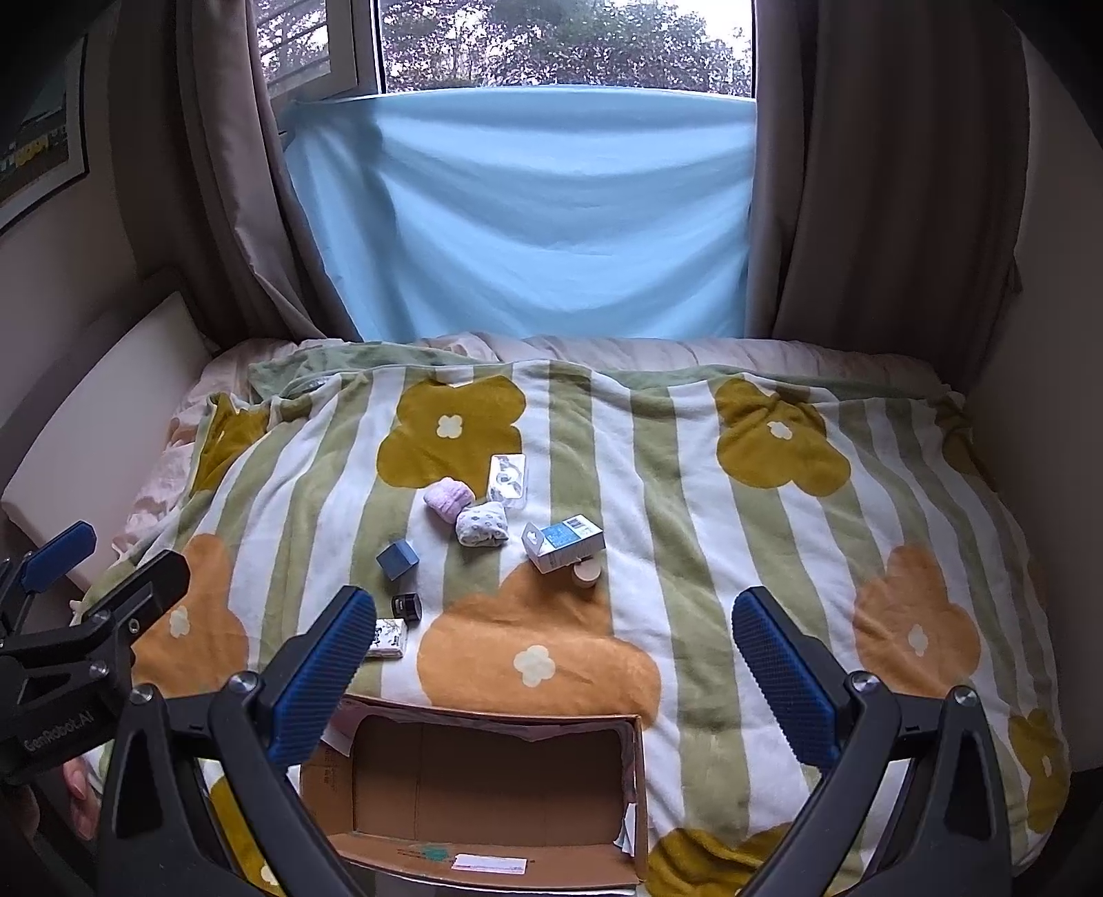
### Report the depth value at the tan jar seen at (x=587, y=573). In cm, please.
48.4

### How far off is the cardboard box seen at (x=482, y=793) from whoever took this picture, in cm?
33.8

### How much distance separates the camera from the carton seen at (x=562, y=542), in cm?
48.5

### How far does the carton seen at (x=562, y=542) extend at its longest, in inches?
3.7

